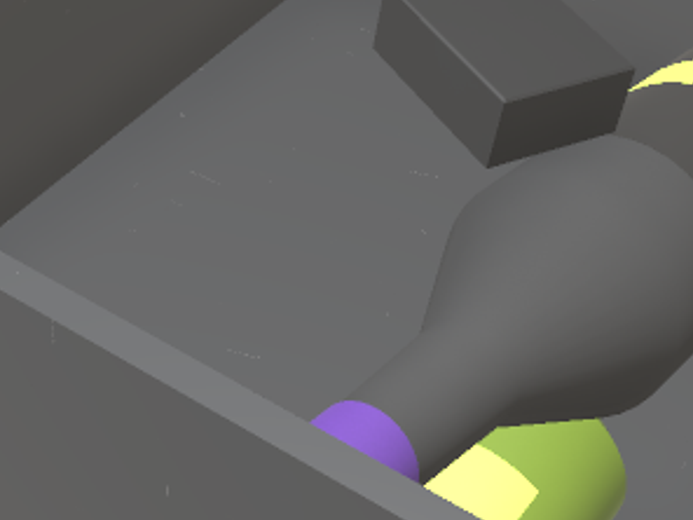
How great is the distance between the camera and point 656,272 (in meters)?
0.444

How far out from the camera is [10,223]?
2.116 feet

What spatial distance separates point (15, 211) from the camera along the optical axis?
648 millimetres

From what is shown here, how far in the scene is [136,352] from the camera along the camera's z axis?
1.002 feet

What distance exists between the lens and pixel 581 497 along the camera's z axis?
49.0 centimetres

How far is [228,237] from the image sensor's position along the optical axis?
0.642 metres
